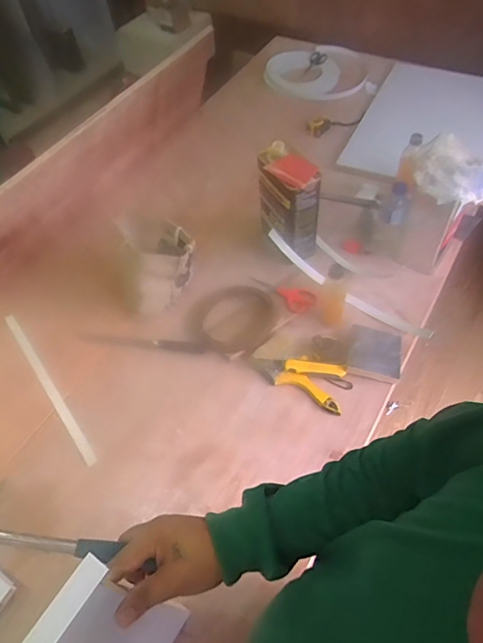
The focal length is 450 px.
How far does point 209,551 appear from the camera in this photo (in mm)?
427

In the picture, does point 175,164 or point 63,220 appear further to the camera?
point 175,164

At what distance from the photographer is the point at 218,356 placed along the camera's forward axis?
3.329 ft

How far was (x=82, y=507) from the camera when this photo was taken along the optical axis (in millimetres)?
858

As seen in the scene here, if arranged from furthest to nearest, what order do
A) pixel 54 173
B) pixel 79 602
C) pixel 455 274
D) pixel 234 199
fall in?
pixel 455 274
pixel 234 199
pixel 54 173
pixel 79 602

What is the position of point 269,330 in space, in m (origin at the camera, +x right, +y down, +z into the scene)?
(0.063, 0.020, 1.033)

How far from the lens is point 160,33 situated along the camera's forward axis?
245.1cm

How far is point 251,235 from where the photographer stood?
1.308 meters

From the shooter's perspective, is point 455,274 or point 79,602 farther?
point 455,274

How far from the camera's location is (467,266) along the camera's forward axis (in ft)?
5.493

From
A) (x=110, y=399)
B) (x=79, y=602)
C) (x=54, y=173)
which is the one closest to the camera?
(x=79, y=602)

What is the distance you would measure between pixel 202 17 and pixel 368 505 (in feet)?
8.531

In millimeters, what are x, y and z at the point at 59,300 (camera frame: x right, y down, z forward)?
(-448, -52, 1117)

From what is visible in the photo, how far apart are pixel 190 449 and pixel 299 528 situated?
19.91 inches

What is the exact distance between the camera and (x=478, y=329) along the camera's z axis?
164.5 centimetres

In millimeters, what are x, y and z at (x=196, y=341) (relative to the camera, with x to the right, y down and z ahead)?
(-102, 46, 1028)

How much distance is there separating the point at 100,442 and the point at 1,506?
0.204 m

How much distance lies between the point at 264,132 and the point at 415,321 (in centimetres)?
77.2

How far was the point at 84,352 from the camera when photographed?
1.058m

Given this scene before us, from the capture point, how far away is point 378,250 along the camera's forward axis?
3.603 feet

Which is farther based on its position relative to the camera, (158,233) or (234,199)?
(234,199)

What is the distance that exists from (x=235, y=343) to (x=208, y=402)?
0.469 ft

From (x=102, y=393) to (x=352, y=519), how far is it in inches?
27.42
